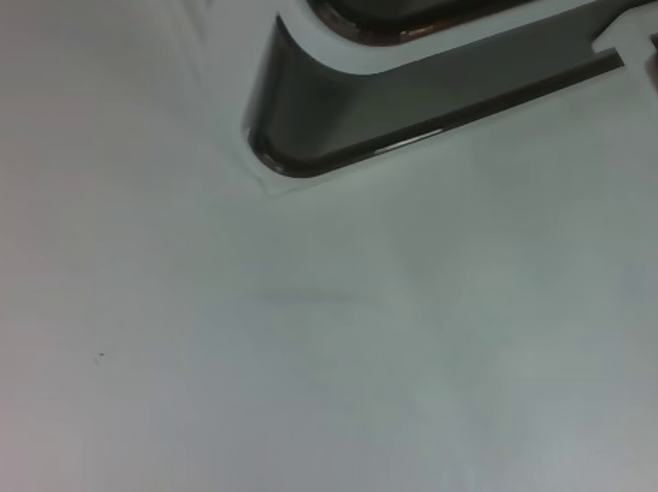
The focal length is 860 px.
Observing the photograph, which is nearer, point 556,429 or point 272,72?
point 272,72

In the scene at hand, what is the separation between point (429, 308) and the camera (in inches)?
11.07

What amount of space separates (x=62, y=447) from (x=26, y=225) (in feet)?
0.23

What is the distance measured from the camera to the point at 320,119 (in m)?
0.23

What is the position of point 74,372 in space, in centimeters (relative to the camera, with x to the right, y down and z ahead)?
(-7.8, 3.9, 26.6)

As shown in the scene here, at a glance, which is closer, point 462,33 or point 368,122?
point 462,33

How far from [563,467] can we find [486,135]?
0.368ft

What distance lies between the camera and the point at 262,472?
269 millimetres

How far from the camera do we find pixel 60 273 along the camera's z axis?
269 mm

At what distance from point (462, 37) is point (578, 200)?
0.11m

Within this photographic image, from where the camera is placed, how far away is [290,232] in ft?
0.91

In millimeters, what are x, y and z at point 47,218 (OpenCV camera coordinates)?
(-87, -9, 270)

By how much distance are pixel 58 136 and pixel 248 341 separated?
88 mm

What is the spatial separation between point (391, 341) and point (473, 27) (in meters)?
0.11

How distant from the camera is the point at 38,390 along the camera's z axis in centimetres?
26.4

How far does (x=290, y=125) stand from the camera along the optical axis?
241mm

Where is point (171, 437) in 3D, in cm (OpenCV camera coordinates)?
(-4.8, 5.9, 26.7)

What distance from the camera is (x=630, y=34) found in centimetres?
26.0

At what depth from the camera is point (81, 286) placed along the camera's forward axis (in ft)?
0.88

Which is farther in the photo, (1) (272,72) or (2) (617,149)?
(2) (617,149)

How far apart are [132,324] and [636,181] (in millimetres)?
174
